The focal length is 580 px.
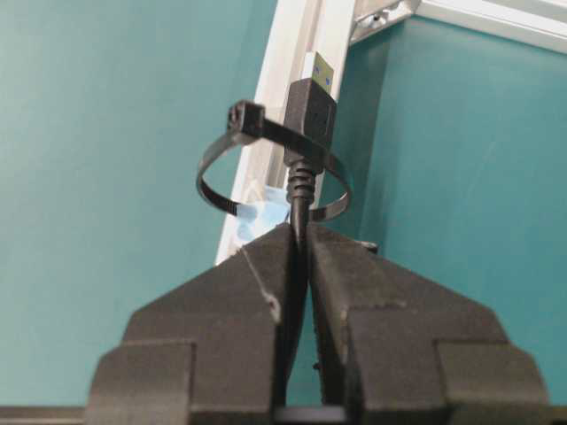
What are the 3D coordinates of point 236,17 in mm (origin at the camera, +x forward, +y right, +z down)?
(252, -19, -89)

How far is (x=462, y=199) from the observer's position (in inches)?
9.21

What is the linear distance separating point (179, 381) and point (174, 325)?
0.01 meters

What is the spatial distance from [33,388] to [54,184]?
0.241 feet

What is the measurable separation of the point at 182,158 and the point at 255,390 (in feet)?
0.55

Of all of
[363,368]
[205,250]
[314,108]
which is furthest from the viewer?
[205,250]

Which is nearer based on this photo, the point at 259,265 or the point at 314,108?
the point at 259,265

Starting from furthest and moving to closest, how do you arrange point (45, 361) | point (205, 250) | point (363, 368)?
point (205, 250) > point (45, 361) > point (363, 368)

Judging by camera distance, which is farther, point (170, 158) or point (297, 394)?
point (170, 158)

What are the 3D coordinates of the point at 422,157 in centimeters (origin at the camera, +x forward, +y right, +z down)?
(23.8, 5.9, -2.6)

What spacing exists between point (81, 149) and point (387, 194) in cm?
12.1

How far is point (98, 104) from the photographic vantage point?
229 millimetres

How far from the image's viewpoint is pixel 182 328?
3.01 inches

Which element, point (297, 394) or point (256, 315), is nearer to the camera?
point (256, 315)

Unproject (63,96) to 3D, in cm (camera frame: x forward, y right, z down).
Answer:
(22.8, -8.6, -4.9)

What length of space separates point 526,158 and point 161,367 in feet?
0.71

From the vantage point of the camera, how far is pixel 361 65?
0.819 ft

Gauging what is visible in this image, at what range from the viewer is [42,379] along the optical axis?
0.630 ft

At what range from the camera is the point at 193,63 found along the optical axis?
241 mm

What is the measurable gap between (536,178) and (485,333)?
0.19m

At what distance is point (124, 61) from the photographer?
23.7cm

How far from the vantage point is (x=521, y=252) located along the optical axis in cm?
22.9

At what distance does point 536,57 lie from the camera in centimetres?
26.3
